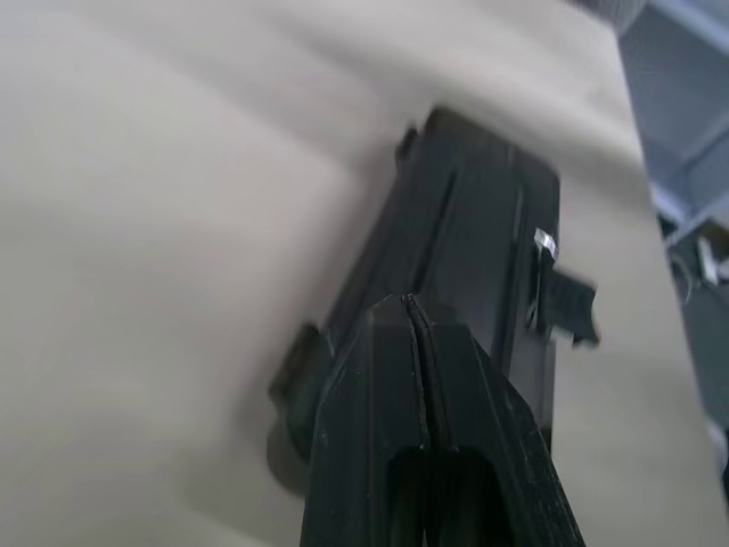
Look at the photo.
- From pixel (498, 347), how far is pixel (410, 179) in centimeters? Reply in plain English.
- 8.0 cm or so.
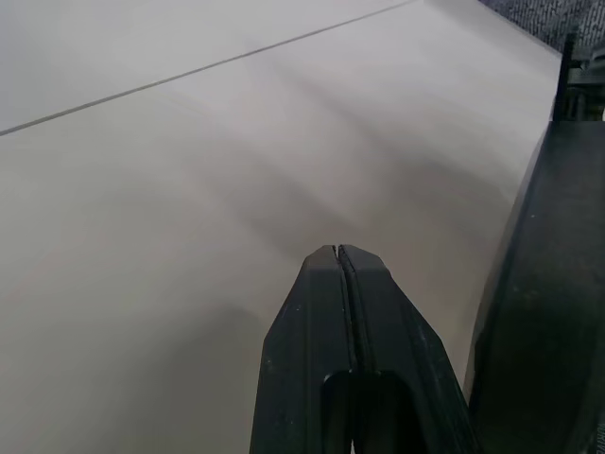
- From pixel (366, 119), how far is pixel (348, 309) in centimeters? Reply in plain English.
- 16.6 cm or so.
